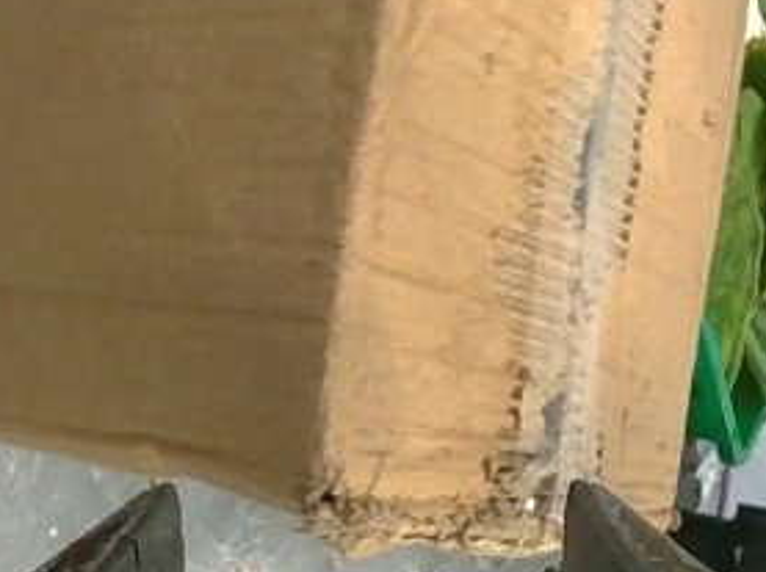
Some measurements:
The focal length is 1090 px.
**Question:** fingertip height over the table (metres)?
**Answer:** 0.195 m.

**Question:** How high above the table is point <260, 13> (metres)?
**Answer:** 0.155 m.

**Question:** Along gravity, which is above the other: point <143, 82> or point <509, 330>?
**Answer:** Point <509, 330>.

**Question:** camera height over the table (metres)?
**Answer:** 0.286 m.

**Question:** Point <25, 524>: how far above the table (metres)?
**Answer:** 0.000 m.

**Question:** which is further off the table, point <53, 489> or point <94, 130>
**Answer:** Point <94, 130>.

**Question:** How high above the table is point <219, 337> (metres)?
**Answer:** 0.158 m.

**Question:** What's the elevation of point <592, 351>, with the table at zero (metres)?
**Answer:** 0.179 m.

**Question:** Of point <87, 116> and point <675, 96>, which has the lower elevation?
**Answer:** Point <87, 116>.

